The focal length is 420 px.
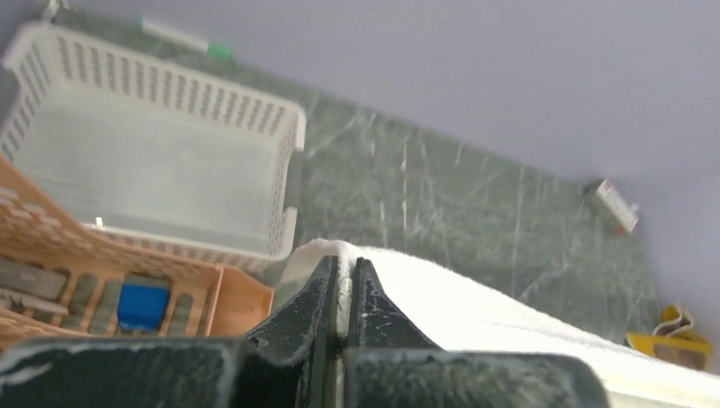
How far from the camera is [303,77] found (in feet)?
2.150

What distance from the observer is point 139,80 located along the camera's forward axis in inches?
19.40

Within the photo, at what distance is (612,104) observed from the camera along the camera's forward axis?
26.64 inches

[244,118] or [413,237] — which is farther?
[413,237]

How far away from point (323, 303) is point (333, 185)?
0.512 m

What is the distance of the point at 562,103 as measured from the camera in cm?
68.1

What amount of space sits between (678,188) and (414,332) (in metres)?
1.052

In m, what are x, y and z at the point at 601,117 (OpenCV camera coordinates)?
(0.415, -0.149, 0.704)

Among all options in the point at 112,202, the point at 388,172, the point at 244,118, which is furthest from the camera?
the point at 388,172

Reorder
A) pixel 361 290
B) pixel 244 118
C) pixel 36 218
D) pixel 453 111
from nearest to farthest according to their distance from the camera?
pixel 361 290 → pixel 36 218 → pixel 244 118 → pixel 453 111

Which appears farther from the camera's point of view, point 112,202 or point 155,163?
point 155,163

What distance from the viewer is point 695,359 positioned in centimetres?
76.4

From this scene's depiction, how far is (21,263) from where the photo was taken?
0.399m

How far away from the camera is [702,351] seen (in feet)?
2.509

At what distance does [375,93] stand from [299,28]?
0.523 feet

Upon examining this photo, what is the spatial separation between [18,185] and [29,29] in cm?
23.8

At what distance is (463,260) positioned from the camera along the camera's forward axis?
2.134 ft

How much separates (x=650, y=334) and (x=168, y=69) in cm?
92.6

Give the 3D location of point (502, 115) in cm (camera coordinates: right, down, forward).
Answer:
(24.4, -15.2, 71.1)

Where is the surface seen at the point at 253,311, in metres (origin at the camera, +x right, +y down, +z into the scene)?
(-0.122, 0.124, 0.479)

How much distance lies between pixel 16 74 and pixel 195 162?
18.8 cm

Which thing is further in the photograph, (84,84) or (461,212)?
(461,212)

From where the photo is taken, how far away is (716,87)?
2.082ft
